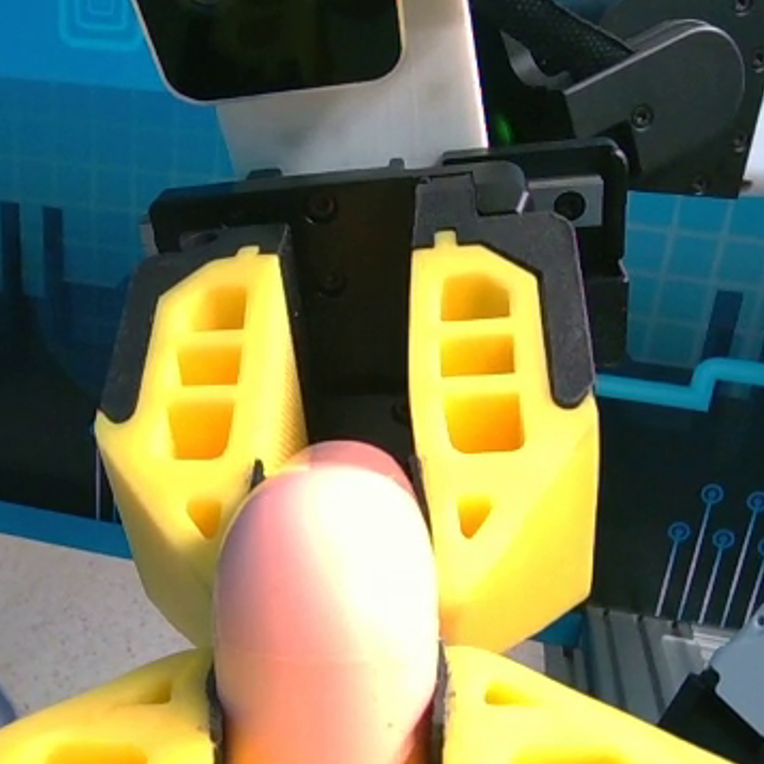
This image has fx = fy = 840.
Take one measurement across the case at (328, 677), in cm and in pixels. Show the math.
True span ≈ 2.0 cm
Edges: (217, 677), (437, 677)
Span in the image = 437 - 217 = 220 px
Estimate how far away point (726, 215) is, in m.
0.62
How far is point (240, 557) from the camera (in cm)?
7.5
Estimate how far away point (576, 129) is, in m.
0.22
